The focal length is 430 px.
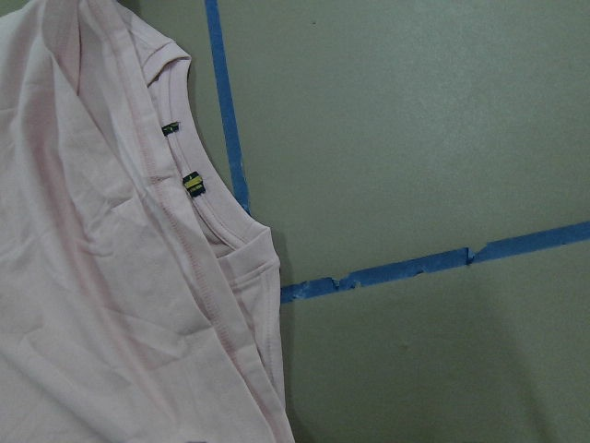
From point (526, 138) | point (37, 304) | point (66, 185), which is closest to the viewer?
point (526, 138)

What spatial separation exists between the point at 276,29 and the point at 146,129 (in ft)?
0.393

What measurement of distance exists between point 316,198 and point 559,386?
164 mm

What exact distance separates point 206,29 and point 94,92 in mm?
100

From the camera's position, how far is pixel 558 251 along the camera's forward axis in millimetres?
232

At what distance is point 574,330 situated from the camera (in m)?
0.220

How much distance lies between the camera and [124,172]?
0.995 feet

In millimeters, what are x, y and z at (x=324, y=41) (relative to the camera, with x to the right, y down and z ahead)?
(20, -125, 299)

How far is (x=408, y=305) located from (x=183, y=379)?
0.140 m

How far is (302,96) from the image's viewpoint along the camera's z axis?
0.957 feet

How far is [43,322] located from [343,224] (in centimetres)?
21.0

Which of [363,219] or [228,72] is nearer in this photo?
[363,219]

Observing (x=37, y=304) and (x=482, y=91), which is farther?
(x=37, y=304)

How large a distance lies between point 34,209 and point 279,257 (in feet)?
0.621

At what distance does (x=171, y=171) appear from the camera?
0.968 ft

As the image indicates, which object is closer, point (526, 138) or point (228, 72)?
point (526, 138)

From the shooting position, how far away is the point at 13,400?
27.7 centimetres

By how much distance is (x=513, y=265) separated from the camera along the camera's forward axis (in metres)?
0.235

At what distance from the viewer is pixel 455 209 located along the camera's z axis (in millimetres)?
250

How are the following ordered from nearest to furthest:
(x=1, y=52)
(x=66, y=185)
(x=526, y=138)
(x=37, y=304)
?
(x=526, y=138), (x=37, y=304), (x=66, y=185), (x=1, y=52)

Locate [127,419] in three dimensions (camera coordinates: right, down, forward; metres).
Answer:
(-0.101, 0.120, 0.256)

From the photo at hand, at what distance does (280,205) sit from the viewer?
0.275 metres

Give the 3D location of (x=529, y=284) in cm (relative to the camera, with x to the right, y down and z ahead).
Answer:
(12.6, 3.5, 23.1)
